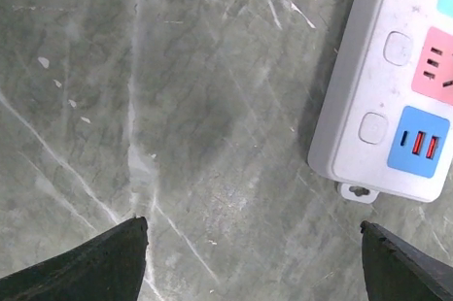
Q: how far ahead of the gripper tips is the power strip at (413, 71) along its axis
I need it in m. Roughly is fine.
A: 0.10 meters.
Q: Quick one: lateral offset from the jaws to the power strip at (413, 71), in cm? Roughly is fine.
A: Right 8 centimeters.
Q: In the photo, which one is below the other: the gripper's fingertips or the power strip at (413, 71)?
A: The gripper's fingertips.
